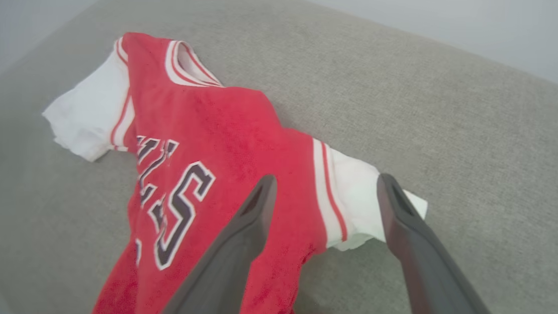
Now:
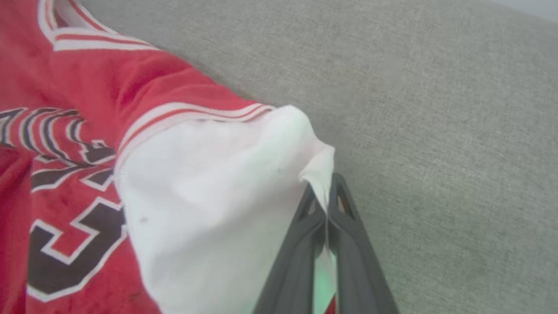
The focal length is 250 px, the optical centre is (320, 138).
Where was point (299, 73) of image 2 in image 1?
[430, 136]
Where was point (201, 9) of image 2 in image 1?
[348, 78]
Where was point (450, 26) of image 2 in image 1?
[549, 111]
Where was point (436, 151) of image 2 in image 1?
[550, 213]
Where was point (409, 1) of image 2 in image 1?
[512, 88]
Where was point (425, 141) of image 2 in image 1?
[540, 204]
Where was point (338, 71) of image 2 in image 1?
[461, 138]
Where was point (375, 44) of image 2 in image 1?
[489, 120]
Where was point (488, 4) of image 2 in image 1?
out of view
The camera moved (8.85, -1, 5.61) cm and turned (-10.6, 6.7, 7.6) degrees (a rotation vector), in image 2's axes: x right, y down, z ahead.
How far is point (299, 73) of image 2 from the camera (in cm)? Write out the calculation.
In image 1: (430, 136)
Lens distortion: small
With the camera's turn undone = (430, 136) rotated by (10.6, -6.7, -7.6) degrees = (395, 78)
Parallax in x = 395 - 299 = 96 px
Pixels from centre = 395 - 320 = 75 px
Depth = (focal length · move right - pixels from centre · move ahead) / parallax = (250 · 8.85 - 75 · 5.61) / 96 = (2212.5 - 420.75) / 96 = 1791.75 / 96 = 18.7 cm
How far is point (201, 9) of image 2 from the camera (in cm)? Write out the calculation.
In image 1: (348, 78)
Lens distortion: small
With the camera's turn undone = (348, 78) rotated by (10.6, -6.7, -7.6) degrees = (308, 25)
Parallax in x = 308 - 201 = 107 px
Pixels from centre = 308 - 320 = -12 px
Depth = (focal length · move right - pixels from centre · move ahead) / parallax = (250 · 8.85 - (-12) · 5.61) / 107 = (2212.5 - (-67.32)) / 107 = 2279.82 / 107 = 21.3 cm
